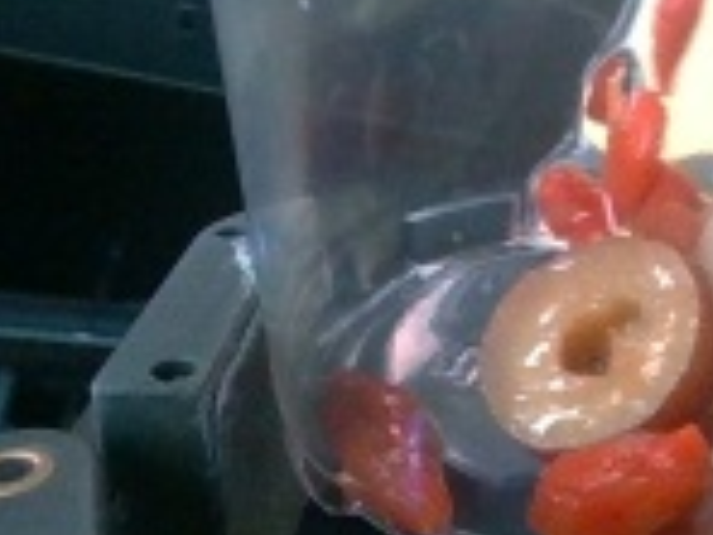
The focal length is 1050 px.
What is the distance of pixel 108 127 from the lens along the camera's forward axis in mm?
1315

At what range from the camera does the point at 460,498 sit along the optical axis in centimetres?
7.9

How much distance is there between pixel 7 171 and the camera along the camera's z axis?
4.330 ft

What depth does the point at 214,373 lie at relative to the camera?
0.262ft

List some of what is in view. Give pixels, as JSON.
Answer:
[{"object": "ring-shaped fruit slice", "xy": [599, 339]}, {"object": "clear plastic cup", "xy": [585, 108]}]

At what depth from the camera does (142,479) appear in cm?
7.9

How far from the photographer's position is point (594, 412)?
7.4cm

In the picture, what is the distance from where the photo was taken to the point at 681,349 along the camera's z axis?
0.072 m

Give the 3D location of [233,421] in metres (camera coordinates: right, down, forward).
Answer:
(-0.009, 0.012, 0.080)

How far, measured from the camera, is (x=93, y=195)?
1345mm
